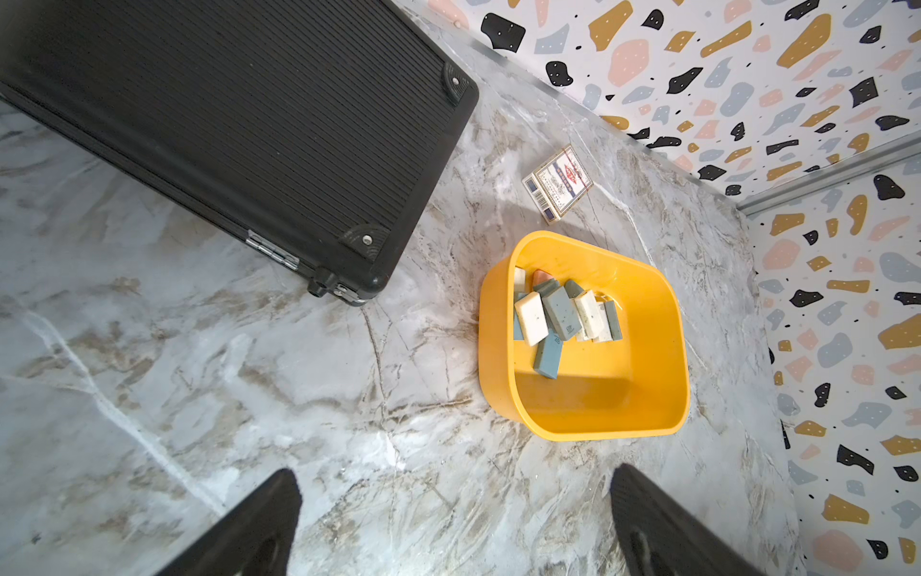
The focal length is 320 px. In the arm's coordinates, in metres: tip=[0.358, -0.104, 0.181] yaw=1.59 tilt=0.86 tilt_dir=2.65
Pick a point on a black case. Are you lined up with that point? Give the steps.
Black case: pixel (239, 124)
Going straight down, the gripper lands at: (342, 427)
Offset right in the picture: about -0.082 m
Offset up in the picture: about 0.164 m
Picture right, in the arm's axes = (cos(yaw), sin(yaw)) = (cos(1.59), sin(1.59)) = (-0.019, 1.000)
Picture up, in the arm's axes = (-sin(yaw), cos(yaw)) = (-1.000, -0.019)
Move = offset right * picture right + offset up * picture up = -0.082 * (-0.019, 1.000) + 0.164 * (-1.000, -0.019) = (-0.162, -0.085) m
New position = tip + move = (0.358, -0.104) + (-0.162, -0.085) = (0.196, -0.189) m
Distance to move = sqrt((-0.162)^2 + (-0.085)^2) = 0.183 m
Lined up (within 0.02 m)? 0.183 >= 0.02, so no
